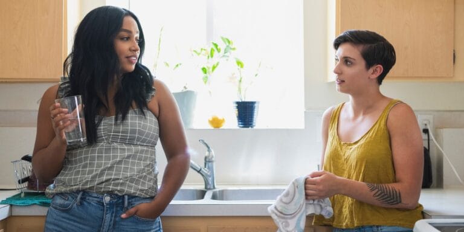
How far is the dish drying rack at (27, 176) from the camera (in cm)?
223.6
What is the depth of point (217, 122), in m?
2.662
